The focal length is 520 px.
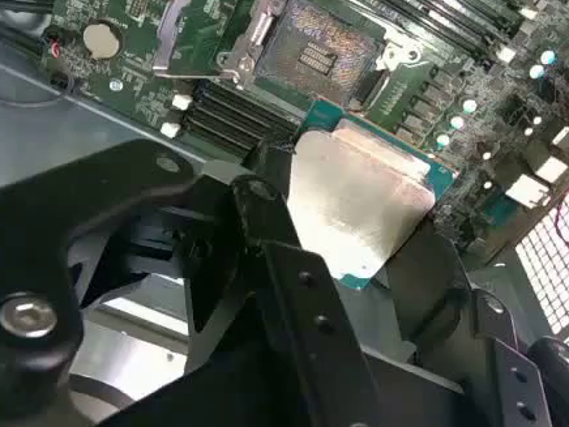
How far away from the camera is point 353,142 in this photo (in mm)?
135

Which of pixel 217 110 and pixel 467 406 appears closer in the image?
pixel 467 406

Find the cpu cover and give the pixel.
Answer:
(169, 30)

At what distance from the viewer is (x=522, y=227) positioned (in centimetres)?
32.2

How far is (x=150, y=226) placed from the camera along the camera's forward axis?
100mm

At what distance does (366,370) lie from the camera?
0.072m

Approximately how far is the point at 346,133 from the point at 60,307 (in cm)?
8.9

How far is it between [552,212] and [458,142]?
7.1cm

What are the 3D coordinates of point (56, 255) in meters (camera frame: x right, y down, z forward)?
(-0.030, 0.006, 0.071)

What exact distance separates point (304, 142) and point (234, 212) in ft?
0.125

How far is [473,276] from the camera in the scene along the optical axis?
31.7 centimetres

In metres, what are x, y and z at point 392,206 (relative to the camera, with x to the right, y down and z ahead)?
(0.029, -0.002, 0.140)

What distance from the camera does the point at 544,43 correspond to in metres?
0.285

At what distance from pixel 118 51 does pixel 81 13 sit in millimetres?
27

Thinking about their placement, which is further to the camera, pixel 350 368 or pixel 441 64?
pixel 441 64

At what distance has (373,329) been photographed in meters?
0.297

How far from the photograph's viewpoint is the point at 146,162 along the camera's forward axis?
101mm

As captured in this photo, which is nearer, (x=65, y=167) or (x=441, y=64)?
(x=65, y=167)
